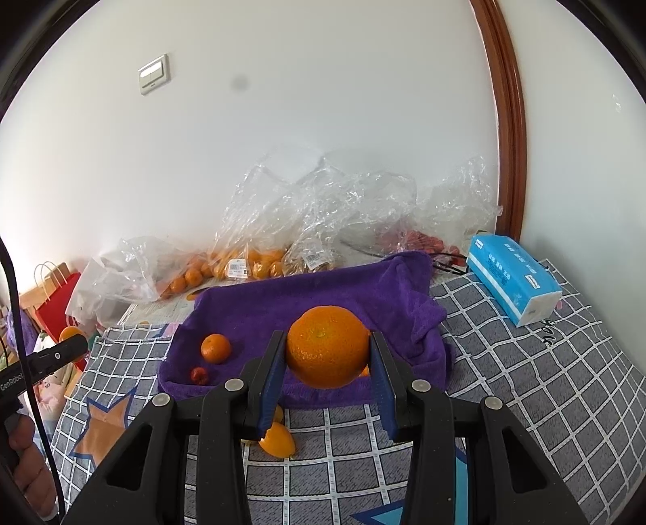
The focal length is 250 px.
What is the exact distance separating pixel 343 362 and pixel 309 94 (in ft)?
1.619

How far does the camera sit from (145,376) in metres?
0.281

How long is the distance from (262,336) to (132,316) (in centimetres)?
35.2

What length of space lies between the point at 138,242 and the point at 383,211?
0.440 m

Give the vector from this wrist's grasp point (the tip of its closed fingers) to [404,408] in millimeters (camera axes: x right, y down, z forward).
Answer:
(23, 6, -61)

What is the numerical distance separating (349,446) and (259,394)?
17.6cm

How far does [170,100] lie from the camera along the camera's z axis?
36.5cm

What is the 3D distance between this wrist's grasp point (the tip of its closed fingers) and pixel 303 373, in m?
0.029

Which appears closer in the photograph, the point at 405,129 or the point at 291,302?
the point at 291,302

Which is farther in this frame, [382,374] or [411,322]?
[411,322]

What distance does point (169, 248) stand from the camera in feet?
1.434

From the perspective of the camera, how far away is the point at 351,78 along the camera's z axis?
1.244ft

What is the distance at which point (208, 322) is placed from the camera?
357 millimetres

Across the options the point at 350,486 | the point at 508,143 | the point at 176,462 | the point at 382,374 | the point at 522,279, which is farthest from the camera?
the point at 508,143

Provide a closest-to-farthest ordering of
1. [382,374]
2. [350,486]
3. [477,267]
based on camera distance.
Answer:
[382,374]
[350,486]
[477,267]

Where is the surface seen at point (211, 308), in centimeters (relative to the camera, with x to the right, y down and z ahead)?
(-19.1, 5.5, 37.5)

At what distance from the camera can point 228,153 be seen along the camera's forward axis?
450mm

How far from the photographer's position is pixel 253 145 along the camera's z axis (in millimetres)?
445

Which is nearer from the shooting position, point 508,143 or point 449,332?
point 449,332

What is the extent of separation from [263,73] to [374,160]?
0.982 feet

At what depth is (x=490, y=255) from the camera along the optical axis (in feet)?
1.011

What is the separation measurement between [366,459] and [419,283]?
262 millimetres

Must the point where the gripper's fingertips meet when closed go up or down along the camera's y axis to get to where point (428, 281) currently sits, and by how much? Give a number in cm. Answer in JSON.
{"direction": "up", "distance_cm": 2.7}

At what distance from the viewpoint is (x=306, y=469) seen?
17.7 centimetres

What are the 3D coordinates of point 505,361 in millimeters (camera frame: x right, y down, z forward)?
(201, 97, 217)

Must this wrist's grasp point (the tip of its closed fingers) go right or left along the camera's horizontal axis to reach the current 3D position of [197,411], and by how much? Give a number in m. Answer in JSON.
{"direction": "left", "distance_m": 0.045}

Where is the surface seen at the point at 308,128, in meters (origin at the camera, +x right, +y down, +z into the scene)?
(-0.039, -0.293, 0.434)
